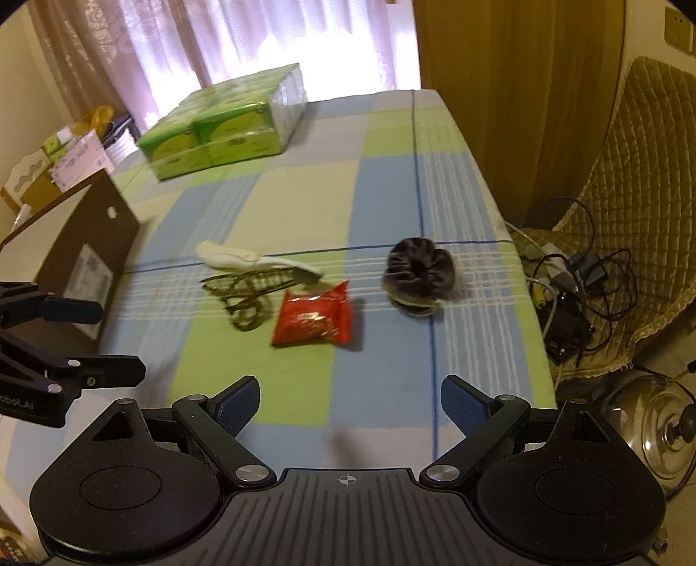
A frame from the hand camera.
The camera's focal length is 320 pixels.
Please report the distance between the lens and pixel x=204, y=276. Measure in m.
0.339 meters.
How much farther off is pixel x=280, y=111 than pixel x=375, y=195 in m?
0.081 meters.
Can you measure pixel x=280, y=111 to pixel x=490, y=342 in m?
0.453 meters.
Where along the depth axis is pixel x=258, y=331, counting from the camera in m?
0.283 meters.
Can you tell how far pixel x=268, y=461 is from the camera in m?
0.212 meters.
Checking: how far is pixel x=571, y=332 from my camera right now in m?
0.513 meters.
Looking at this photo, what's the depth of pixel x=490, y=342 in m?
0.240 meters.
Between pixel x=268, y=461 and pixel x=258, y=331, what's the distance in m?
0.116 meters.
